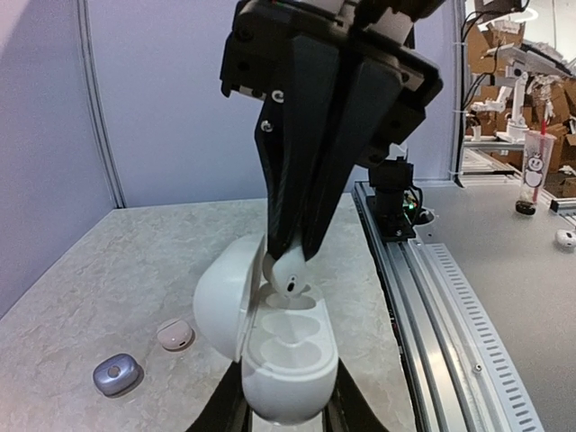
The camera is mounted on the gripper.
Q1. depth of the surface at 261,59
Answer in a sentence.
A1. Along the camera's viewing axis, the surface at 261,59 is 4.9 inches out.

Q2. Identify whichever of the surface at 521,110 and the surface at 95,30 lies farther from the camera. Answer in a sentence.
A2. From the camera's viewpoint, the farther of the surface at 521,110 and the surface at 95,30 is the surface at 521,110.

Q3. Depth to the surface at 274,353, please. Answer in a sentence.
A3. The distance from the camera to the surface at 274,353 is 2.6 inches.

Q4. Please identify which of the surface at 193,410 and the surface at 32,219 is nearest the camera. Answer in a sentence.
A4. Comparing how far the surface at 193,410 and the surface at 32,219 are from the camera, the nearer is the surface at 193,410.

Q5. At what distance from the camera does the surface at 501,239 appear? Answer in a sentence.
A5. Relative to the camera, the surface at 501,239 sits at a depth of 19.7 inches.

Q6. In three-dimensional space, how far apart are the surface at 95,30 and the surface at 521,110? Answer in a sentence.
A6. From the surface at 95,30 to the surface at 521,110 it is 63.8 inches.

